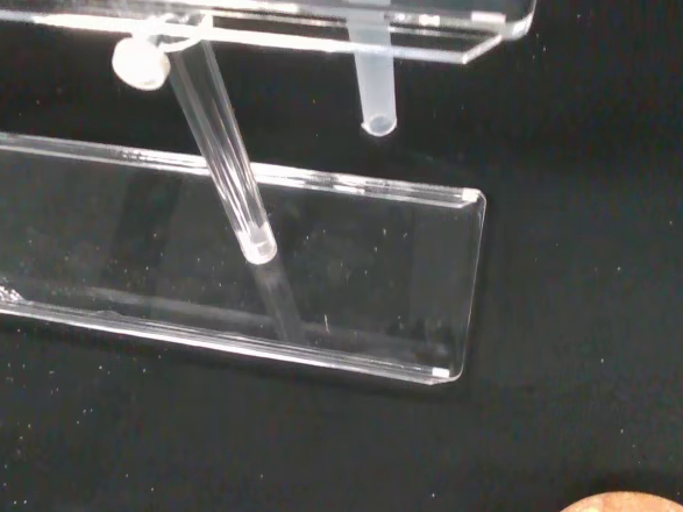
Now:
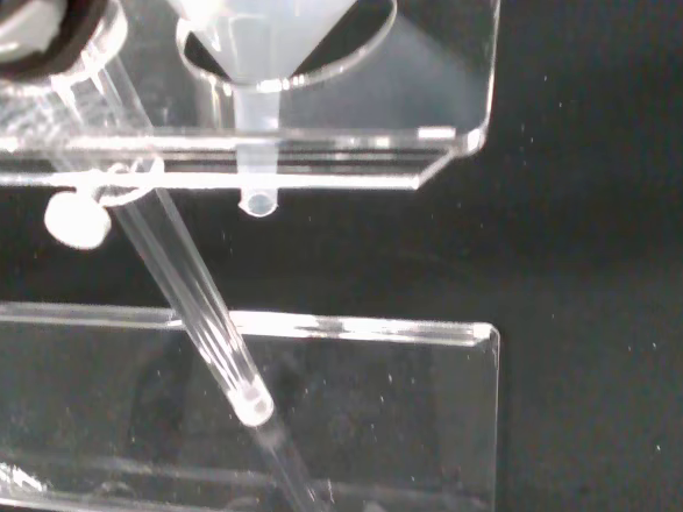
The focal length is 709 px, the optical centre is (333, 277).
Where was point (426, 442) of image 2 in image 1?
[411, 290]
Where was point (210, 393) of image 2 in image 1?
[217, 233]
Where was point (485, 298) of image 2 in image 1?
[477, 165]
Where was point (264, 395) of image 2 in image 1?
[270, 237]
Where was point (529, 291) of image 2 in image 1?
[518, 162]
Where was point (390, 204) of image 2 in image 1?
[396, 66]
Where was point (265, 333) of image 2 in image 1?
[270, 182]
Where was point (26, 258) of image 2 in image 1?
[36, 89]
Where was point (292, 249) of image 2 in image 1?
[298, 103]
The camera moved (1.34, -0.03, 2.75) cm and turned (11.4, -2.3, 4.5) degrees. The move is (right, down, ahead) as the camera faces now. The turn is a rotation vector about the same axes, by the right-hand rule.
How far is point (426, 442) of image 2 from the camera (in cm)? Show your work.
Match in image 1: (411, 290)
Lens distortion: small
With the camera's turn undone = (411, 290) rotated by (-11.4, 2.3, -4.5) degrees = (449, 426)
Shift in x = 449 - 426 = 23 px
Pixels from centre = 449 - 333 = 116 px
Depth = (focal length * move right - pixels from centre * move ahead) / shift = (709 * 1.34 - 116 * 2.75) / 23 = (950.06 - 319) / 23 = 631.06 / 23 = 27.4 cm
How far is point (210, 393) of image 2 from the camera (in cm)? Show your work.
Match in image 1: (217, 233)
Lens distortion: small
With the camera's turn undone = (217, 233) rotated by (-11.4, 2.3, -4.5) degrees = (248, 383)
Shift in x = 248 - 210 = 38 px
Pixels from centre = 248 - 333 = -85 px
Depth = (focal length * move right - pixels from centre * move ahead) / shift = (709 * 1.34 - (-85) * 2.75) / 38 = (950.06 - (-233.75)) / 38 = 1183.81 / 38 = 31.2 cm
